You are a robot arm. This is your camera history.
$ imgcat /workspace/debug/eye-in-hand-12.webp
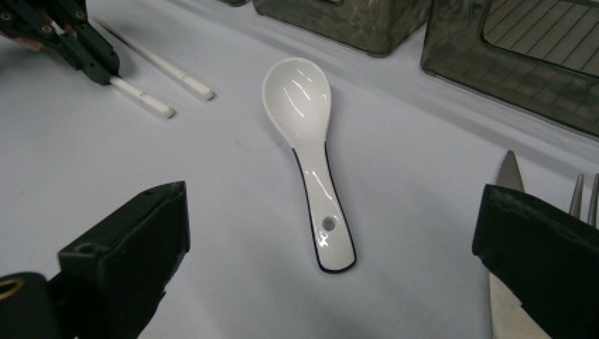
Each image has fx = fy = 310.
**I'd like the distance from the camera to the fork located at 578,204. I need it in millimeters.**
135

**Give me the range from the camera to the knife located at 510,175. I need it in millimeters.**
148

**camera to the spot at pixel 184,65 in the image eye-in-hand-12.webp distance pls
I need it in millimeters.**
259

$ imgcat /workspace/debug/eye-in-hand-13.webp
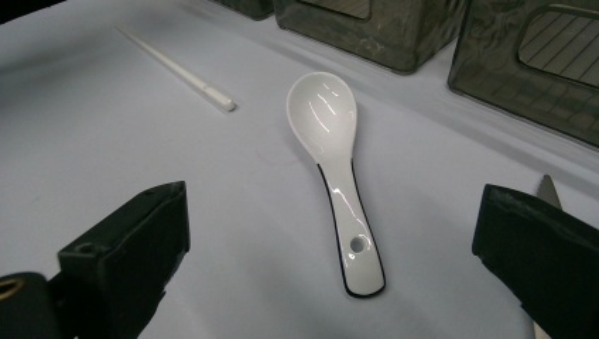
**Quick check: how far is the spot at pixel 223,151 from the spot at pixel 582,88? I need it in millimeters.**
193

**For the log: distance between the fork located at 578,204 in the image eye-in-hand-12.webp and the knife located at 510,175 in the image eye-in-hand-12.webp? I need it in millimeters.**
27

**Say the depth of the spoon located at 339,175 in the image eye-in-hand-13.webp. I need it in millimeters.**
168

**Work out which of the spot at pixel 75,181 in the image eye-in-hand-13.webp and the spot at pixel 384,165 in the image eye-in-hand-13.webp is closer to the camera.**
spot at pixel 384,165 in the image eye-in-hand-13.webp

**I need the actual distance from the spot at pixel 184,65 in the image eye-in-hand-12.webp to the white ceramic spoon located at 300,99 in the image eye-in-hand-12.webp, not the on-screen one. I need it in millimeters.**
123

